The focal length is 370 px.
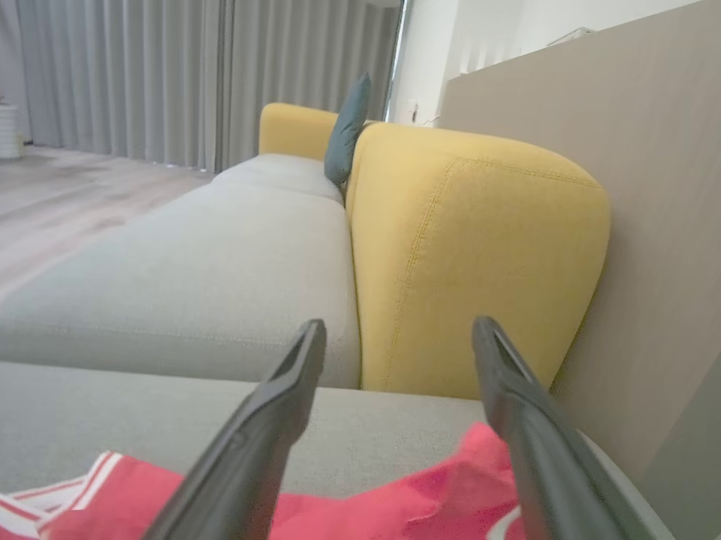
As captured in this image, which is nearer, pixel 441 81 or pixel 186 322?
pixel 186 322

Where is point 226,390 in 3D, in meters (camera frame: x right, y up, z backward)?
(-0.152, -0.138, -0.425)

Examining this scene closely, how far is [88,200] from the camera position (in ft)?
7.169

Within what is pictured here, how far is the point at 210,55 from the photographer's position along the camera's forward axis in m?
3.264

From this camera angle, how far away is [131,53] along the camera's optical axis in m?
3.248

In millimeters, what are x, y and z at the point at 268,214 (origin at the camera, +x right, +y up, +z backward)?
(-266, 161, -1126)

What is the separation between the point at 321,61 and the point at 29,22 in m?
2.301

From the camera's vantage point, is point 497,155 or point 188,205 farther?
point 188,205

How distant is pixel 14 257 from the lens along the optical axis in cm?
143.4

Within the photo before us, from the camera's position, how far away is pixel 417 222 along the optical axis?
487mm

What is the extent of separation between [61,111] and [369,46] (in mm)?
2664

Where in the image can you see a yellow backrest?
(469, 248)

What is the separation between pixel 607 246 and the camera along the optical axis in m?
0.531

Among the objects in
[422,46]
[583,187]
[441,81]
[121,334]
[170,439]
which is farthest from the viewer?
[422,46]

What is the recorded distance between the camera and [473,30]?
1.542 m

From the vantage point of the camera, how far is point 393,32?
10.693 ft

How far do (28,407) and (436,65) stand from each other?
1.894 metres

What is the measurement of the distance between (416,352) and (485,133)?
0.833m
